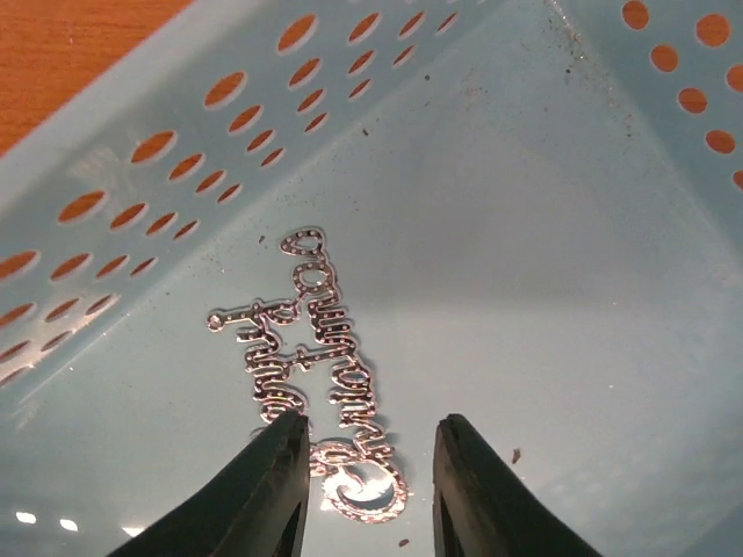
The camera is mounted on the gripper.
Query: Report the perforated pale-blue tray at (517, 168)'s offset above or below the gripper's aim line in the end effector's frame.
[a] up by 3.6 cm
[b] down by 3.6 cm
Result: [a]
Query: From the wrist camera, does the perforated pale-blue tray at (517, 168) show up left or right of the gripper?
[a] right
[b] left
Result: [a]
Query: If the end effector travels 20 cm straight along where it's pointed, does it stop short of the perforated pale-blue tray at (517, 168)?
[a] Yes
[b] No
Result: [b]
